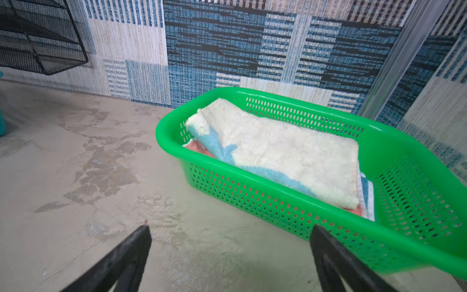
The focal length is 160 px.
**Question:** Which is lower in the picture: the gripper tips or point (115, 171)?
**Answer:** The gripper tips are lower in the picture.

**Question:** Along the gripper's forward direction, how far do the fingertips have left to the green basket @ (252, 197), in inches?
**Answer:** Still 3.6 inches.

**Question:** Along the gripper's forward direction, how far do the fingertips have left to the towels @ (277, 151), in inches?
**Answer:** Still 6.2 inches.

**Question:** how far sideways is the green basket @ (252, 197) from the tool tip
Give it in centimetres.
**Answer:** Roughly 2.8 centimetres right for the green basket @ (252, 197).

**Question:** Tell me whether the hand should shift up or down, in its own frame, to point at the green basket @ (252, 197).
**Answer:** In the gripper's own frame, the vertical direction toward the green basket @ (252, 197) is down.

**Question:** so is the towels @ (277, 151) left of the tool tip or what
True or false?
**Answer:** False

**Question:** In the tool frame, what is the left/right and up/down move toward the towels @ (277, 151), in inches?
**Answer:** The in-plane displacement from the gripper axis to the towels @ (277, 151) amounts to 2.9 inches right and 1.4 inches down.

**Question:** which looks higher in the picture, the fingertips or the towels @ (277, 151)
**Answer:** The towels @ (277, 151) is higher in the picture.

